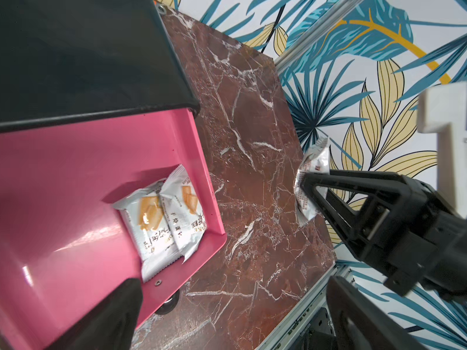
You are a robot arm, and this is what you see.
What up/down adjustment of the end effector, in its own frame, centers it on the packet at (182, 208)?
Shift 2.9 centimeters down.
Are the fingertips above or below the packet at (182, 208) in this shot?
In the shot, the fingertips are below the packet at (182, 208).
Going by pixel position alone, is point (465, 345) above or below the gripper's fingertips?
In the image, point (465, 345) is below the gripper's fingertips.
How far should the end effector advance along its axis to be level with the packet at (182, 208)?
About 9.8 centimeters along the axis.
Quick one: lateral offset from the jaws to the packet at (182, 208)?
5.0 centimeters left or so.
